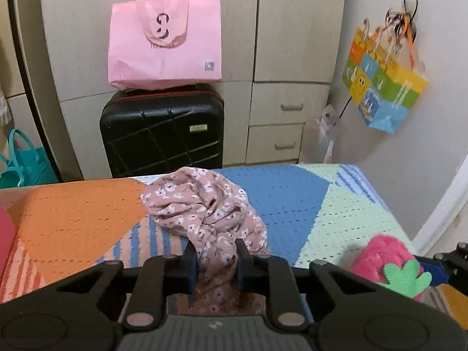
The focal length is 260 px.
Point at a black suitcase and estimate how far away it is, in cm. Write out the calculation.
Location: (162, 134)
Edge pixels: (101, 136), (224, 124)
Span in pixels = sqrt((224 - 101)**2 + (136 - 124)**2) = 124 px
Real span ~ 34.9 cm
Distance from the camera = focal length * real span / span in pixels = 260 * 34.9 / 124 = 73.2 cm
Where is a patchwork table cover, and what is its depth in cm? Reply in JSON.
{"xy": [280, 196], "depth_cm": 22.9}
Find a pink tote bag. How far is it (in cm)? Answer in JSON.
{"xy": [164, 40], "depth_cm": 62.0}
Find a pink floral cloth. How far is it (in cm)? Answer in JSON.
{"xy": [207, 206], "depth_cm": 14.8}
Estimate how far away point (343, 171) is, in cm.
26.3
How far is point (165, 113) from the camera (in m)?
0.661
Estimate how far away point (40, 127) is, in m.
0.610
